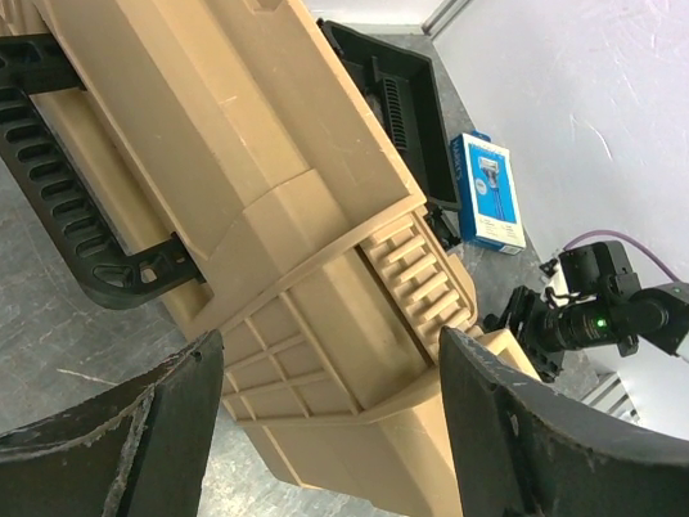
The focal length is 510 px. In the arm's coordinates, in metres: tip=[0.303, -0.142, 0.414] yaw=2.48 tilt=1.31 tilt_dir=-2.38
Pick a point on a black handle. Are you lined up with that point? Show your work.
Black handle: at (4, 70)
Spot straight below the gripper: (131, 442)
Gap right in the picture: about -0.117 m
Gap up in the picture: about 0.134 m
Picture right, in the arm's axes = (cos(yaw), sin(yaw)) = (cos(2.48), sin(2.48)) = (-0.789, 0.614)
Picture up, in the arm's axes = (-sin(yaw), cos(yaw)) = (-0.614, -0.789)
Move = gap right * picture right + gap up * picture up = -0.117 * (-0.789, 0.614) + 0.134 * (-0.614, -0.789) = (0.010, -0.178) m
Target = tip + move = (0.303, -0.142) + (0.010, -0.178) = (0.313, -0.320) m
Length of the move = sqrt(0.010^2 + (-0.178)^2) = 0.178 m
Lined up (within 0.02 m)? 0.178 >= 0.02, so no
